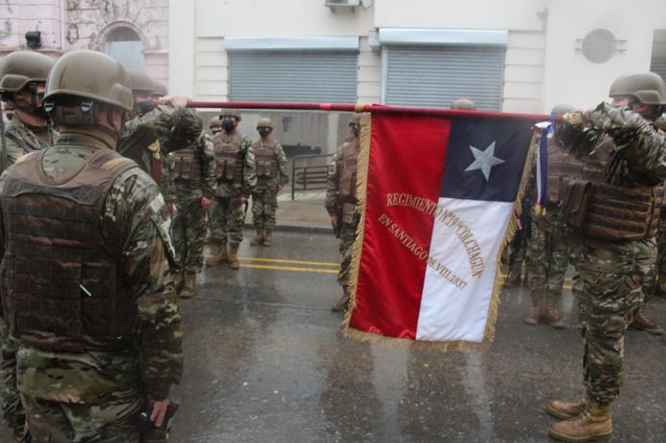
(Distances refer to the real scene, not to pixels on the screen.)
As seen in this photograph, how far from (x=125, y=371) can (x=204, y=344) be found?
2.71 meters

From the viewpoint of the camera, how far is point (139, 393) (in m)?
2.28

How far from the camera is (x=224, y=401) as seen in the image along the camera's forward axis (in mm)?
3885

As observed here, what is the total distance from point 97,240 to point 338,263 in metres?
6.01

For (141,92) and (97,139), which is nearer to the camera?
(97,139)

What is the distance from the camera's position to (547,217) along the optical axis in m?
5.79

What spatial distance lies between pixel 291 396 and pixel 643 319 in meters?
3.69

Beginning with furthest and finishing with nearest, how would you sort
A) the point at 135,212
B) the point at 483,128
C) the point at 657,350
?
the point at 657,350 > the point at 483,128 > the point at 135,212

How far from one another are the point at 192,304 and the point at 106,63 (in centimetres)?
409

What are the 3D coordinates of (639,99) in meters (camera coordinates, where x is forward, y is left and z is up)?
(3.60, -2.01, 0.80)

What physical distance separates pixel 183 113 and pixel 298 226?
6898mm

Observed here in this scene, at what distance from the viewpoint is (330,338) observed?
16.7ft

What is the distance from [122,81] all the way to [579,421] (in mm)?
3320

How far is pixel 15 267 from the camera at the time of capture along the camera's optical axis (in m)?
2.14

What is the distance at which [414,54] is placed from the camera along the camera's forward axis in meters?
13.6

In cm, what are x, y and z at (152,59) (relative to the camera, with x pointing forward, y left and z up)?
(1535, 505, 453)

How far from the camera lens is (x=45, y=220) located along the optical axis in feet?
6.68

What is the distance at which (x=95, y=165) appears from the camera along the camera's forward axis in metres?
2.07

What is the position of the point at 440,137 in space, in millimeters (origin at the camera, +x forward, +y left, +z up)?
(3235, -635, 497)

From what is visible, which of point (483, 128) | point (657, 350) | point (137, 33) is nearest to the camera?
point (483, 128)

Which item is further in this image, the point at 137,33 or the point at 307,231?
the point at 137,33

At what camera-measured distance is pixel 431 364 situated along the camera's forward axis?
4.56 m
